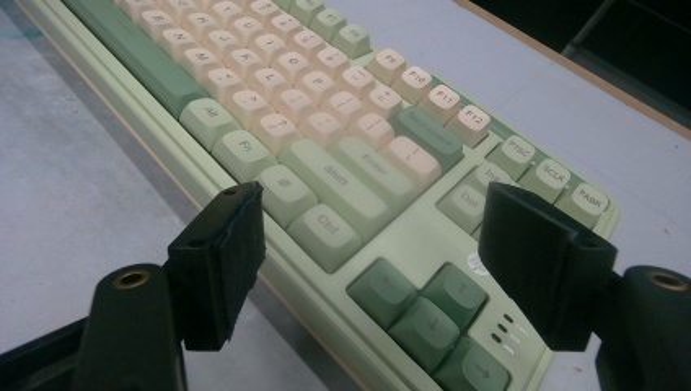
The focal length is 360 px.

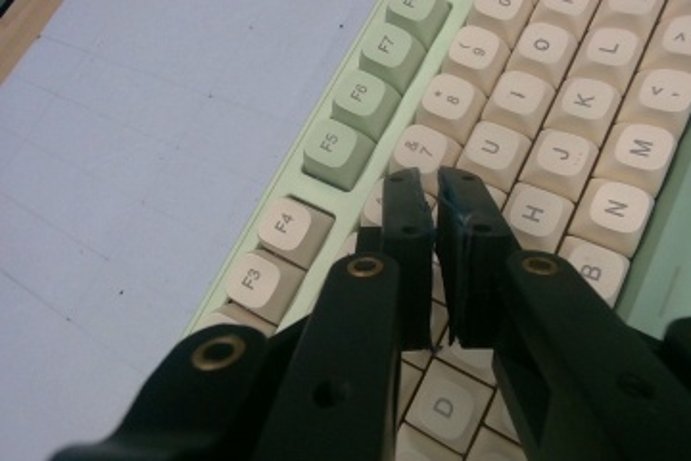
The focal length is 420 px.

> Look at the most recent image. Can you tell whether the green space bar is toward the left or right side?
right
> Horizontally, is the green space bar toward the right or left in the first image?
left
